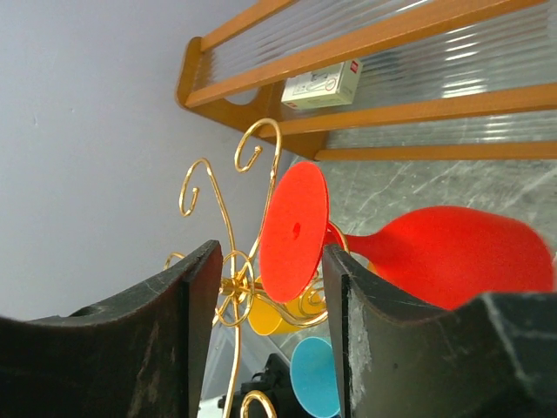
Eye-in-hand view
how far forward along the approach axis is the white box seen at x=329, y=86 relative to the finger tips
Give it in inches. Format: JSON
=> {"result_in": 12}
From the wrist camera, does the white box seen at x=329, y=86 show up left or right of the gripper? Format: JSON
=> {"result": "right"}
